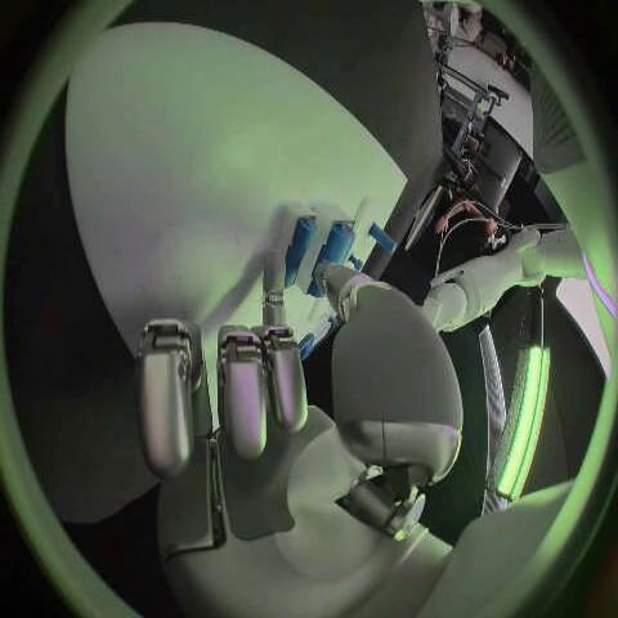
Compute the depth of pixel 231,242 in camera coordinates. 9.5 cm
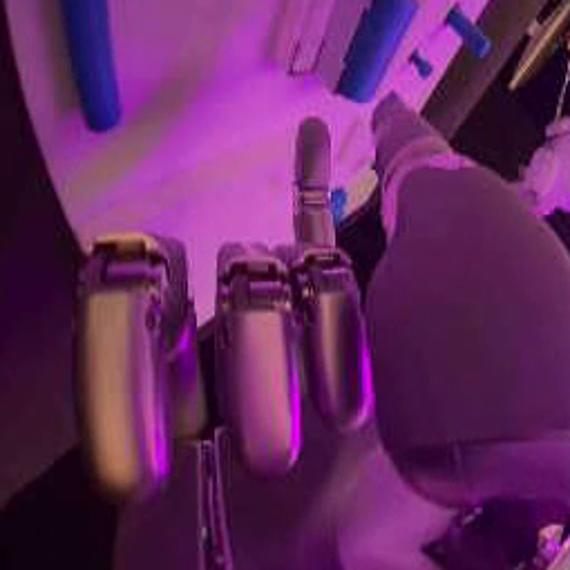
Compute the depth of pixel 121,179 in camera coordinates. 13.5 cm
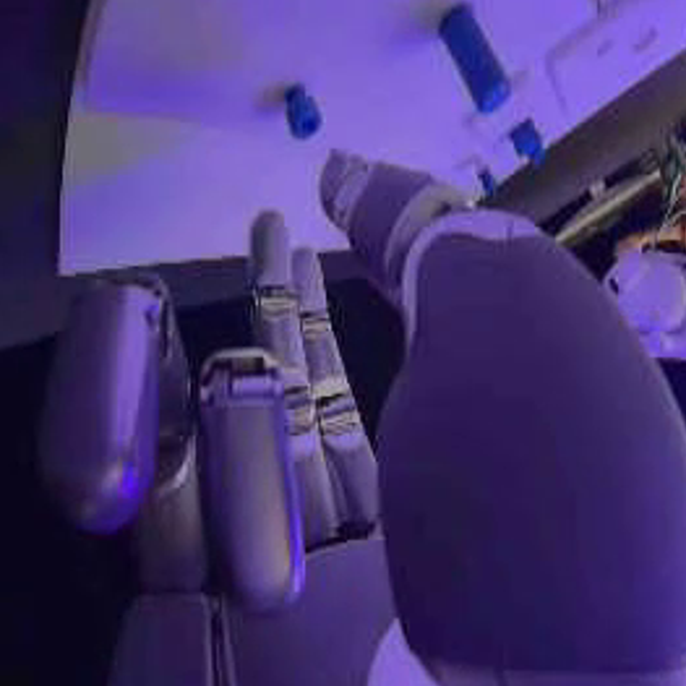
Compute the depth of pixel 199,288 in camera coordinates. 28.4 cm
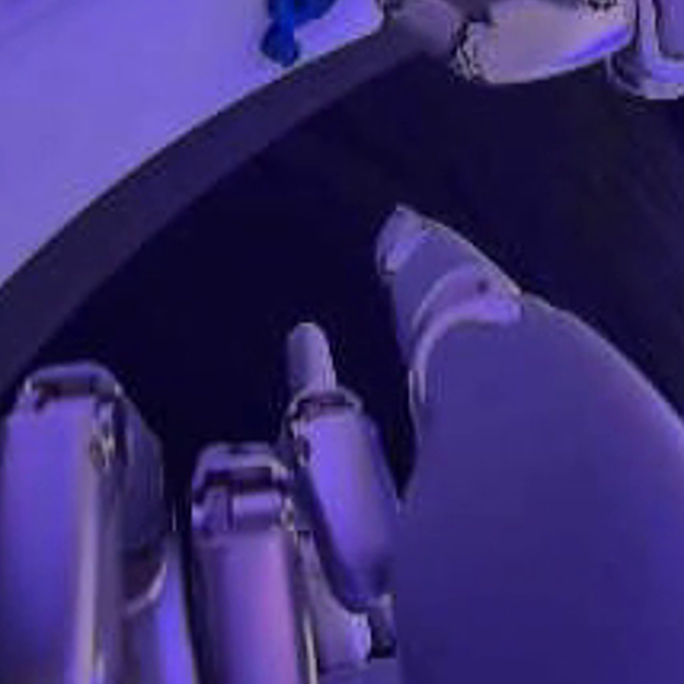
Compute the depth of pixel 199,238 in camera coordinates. 35.1 cm
